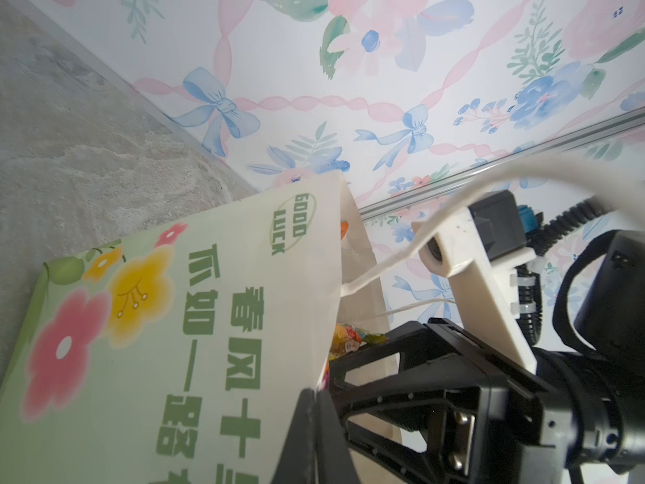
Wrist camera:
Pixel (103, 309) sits 16.5 cm from the camera.
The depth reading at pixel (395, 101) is 53.1 cm.
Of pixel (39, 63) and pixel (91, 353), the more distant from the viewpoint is pixel (39, 63).
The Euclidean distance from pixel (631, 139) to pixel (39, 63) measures 113.7 cm.
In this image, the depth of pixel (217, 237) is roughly 14.8 cm.
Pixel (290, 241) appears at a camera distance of 12.8 cm.
